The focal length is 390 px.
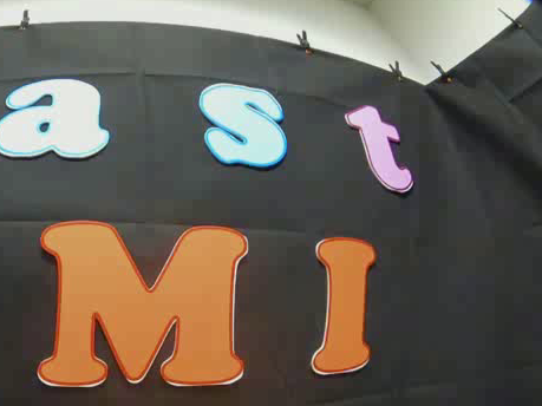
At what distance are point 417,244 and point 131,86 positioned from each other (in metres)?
0.858

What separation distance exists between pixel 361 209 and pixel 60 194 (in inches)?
27.30

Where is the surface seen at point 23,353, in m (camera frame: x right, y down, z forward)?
(-0.415, 0.292, 0.494)

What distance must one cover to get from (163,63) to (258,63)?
264 mm

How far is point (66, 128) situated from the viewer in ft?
2.377

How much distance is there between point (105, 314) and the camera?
0.577 meters

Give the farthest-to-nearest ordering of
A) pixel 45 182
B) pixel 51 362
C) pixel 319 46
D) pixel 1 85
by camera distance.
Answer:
pixel 319 46
pixel 1 85
pixel 45 182
pixel 51 362

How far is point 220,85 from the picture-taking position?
915mm

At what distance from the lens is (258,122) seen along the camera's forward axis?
897 millimetres

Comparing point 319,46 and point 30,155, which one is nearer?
point 30,155

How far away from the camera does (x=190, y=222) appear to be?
0.718m

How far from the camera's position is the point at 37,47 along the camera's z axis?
32.29 inches

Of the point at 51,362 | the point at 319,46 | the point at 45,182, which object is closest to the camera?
the point at 51,362

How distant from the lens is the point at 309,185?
2.893 feet

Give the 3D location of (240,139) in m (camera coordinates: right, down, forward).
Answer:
(-0.060, -0.161, 0.857)

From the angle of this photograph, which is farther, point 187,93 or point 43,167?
point 187,93

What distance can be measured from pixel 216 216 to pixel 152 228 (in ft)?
0.434

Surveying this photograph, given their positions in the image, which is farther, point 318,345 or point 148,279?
point 318,345

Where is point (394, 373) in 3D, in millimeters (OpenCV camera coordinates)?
(363, 440, 860)

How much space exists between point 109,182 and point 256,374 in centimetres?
52.3

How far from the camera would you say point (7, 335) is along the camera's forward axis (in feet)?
1.616

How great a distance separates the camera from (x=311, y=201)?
2.847ft

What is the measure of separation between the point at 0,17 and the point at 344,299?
1.336 metres
